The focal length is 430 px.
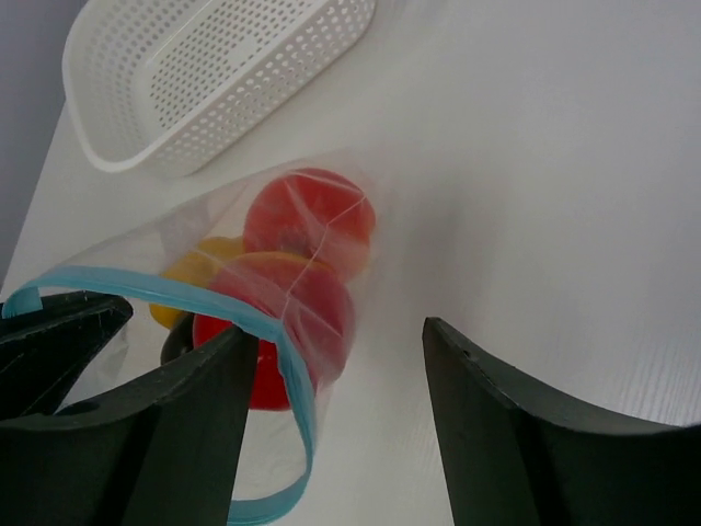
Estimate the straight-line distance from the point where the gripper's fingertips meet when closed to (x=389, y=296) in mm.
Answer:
222

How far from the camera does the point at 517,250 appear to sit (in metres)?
0.331

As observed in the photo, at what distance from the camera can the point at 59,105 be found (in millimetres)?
632

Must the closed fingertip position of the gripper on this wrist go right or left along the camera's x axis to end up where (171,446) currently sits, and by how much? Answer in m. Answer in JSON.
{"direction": "left", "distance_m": 0.028}

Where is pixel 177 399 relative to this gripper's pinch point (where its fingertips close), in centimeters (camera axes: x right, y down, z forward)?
(-2.8, 0.4, -7.1)

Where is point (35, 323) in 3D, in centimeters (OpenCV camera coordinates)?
(-11.6, 2.1, 15.6)

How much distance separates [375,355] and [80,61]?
0.469 meters

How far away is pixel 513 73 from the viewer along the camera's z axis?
35.6 cm

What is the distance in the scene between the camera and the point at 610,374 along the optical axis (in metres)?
0.294

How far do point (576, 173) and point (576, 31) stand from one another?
0.120 m

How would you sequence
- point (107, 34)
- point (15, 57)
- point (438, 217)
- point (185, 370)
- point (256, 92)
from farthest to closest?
point (15, 57)
point (107, 34)
point (256, 92)
point (438, 217)
point (185, 370)

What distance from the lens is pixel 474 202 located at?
0.351 m

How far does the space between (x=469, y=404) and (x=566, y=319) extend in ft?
0.825

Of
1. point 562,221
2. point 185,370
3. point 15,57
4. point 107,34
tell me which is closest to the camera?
point 185,370

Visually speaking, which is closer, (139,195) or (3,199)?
(139,195)

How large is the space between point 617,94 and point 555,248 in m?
0.125

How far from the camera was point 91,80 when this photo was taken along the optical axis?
19.30 inches

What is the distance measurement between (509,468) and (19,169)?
79.9 centimetres

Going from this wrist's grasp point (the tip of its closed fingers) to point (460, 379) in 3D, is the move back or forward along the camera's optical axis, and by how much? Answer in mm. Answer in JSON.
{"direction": "back", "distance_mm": 47}

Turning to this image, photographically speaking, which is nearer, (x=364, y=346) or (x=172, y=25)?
(x=364, y=346)

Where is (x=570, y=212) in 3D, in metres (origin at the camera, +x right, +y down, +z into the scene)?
(0.165, -0.041, 0.321)

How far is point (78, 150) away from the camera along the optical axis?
0.584 m

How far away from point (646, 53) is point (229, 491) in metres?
0.393

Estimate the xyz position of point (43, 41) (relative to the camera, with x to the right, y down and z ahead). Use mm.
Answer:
(-458, -337, 634)

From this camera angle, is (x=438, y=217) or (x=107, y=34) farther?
(x=107, y=34)

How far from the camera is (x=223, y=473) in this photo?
0.354ft

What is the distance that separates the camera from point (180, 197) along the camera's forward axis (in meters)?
0.488
